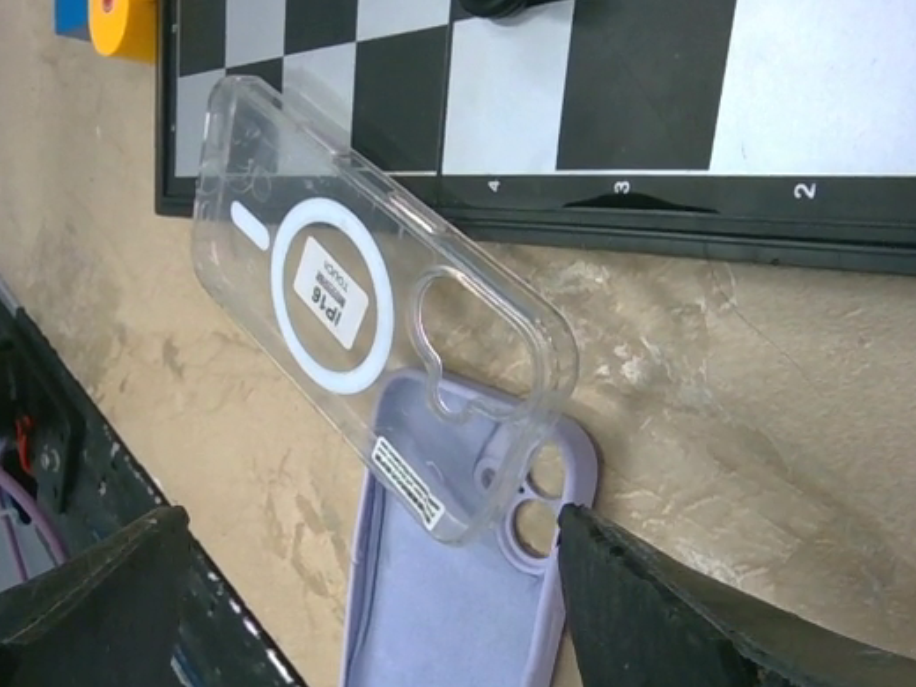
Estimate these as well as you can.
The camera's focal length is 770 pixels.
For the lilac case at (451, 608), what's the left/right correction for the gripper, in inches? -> 1.0 in to the right
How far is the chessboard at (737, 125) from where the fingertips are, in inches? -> 4.2 in
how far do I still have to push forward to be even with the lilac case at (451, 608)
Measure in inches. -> 1.5 in
